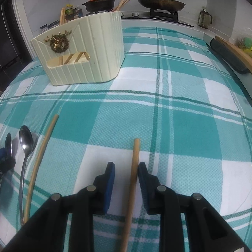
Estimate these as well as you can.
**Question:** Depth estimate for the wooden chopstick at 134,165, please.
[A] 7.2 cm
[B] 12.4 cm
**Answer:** B

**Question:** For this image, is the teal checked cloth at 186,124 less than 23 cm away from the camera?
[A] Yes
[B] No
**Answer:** A

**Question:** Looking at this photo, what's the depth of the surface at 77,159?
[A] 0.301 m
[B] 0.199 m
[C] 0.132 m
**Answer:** C

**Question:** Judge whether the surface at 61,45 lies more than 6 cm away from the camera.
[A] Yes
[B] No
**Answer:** A

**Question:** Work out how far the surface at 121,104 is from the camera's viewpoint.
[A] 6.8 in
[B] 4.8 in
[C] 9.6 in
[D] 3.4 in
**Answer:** A

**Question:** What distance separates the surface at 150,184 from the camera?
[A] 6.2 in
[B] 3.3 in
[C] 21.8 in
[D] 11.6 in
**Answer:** B

